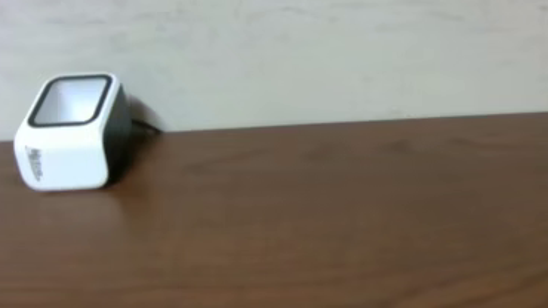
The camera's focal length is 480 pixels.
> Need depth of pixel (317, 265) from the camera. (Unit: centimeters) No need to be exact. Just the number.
36
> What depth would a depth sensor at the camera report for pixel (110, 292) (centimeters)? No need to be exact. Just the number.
37
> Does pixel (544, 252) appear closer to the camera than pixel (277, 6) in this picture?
yes
